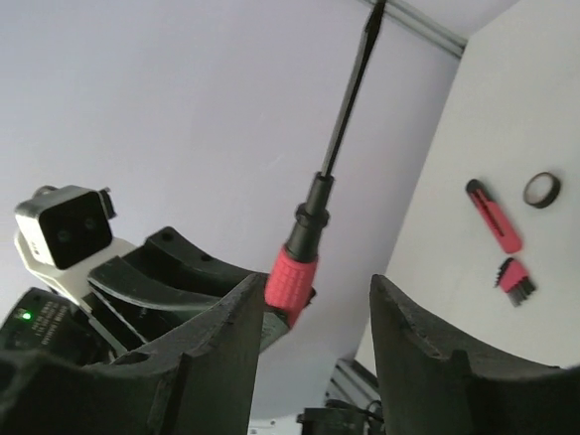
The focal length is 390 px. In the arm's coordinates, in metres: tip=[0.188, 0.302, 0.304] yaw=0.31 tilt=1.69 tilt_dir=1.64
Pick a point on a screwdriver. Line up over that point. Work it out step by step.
Screwdriver: pixel (288, 288)
Spot straight below the gripper: right of the picture
Error right in the picture ≈ -0.031 m
Error up in the picture ≈ 0.027 m
Picture right, in the arm's axes = (cos(yaw), sin(yaw)) = (cos(0.31), sin(0.31)) = (0.952, 0.305)
Picture up, in the arm's axes = (-sin(yaw), cos(yaw)) = (-0.305, 0.952)
Move = error right × picture right + error up × picture up = -0.031 × (0.952, 0.305) + 0.027 × (-0.305, 0.952) = (-0.038, 0.016) m
Goal = tip + move = (0.188, 0.302) + (-0.038, 0.016) = (0.150, 0.318) m
Distance to move = √((-0.038)² + 0.016²) = 0.041 m
Already lined up (within 0.02 m)? 0.041 ≥ 0.02, so no
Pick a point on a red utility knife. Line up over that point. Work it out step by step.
Red utility knife: pixel (498, 222)
Spot straight below the gripper: right of the picture
Error right in the picture ≈ -0.055 m
Error up in the picture ≈ 0.306 m
Picture right, in the arm's axes = (cos(yaw), sin(yaw)) = (cos(0.31), sin(0.31)) = (0.952, 0.305)
Picture up, in the arm's axes = (-sin(yaw), cos(yaw)) = (-0.305, 0.952)
Move = error right × picture right + error up × picture up = -0.055 × (0.952, 0.305) + 0.306 × (-0.305, 0.952) = (-0.146, 0.275) m
Goal = tip + move = (0.188, 0.302) + (-0.146, 0.275) = (0.042, 0.577) m
Distance to move = √((-0.146)² + 0.275²) = 0.311 m
Already lined up (within 0.02 m)? 0.311 ≥ 0.02, so no
